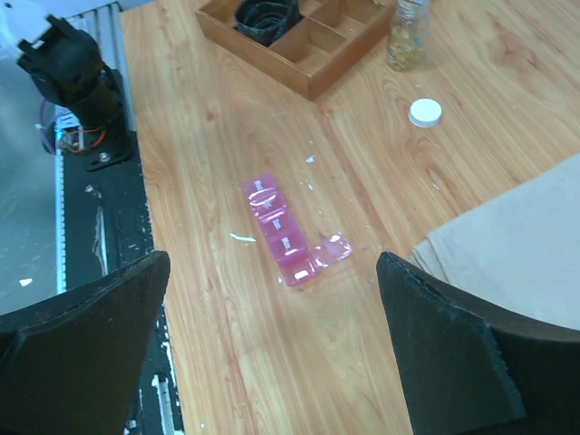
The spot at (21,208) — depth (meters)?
0.496 m
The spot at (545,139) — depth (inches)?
17.0 in
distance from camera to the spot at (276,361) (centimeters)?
36.3 cm
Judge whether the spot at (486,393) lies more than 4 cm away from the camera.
yes
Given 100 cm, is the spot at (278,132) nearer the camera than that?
yes
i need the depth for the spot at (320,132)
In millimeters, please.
485 mm
